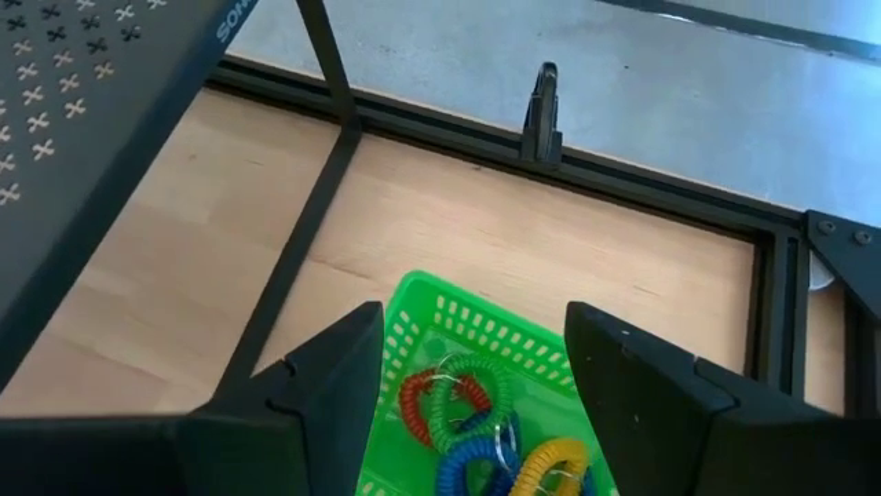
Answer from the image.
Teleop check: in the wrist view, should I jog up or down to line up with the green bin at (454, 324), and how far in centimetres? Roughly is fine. Down: 7 centimeters
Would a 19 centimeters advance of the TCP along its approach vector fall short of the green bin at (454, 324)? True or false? False
